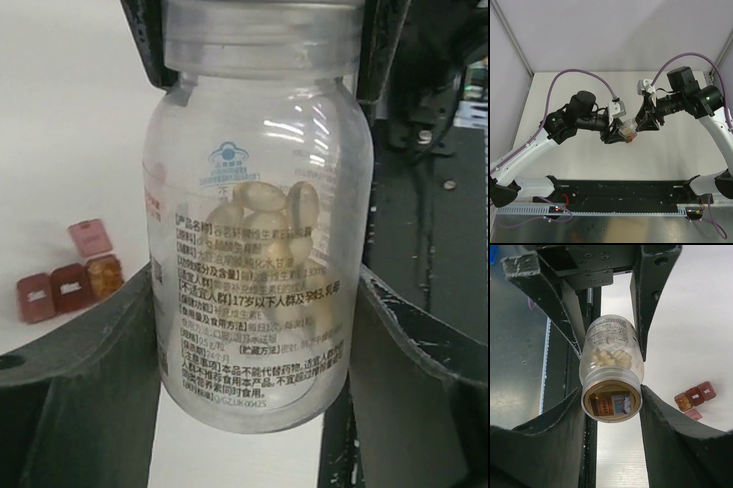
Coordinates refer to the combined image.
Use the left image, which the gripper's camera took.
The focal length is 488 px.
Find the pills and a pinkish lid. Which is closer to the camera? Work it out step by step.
Pills: at (269, 222), depth ≈ 9.2 cm
Pinkish lid: at (87, 235), depth ≈ 40.1 cm
Compare the depths: 9.2 < 40.1
Answer: pills
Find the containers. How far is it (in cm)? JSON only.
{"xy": [69, 284], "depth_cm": 40.9}
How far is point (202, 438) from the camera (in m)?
0.41
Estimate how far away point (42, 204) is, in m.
0.45
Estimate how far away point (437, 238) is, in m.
0.47
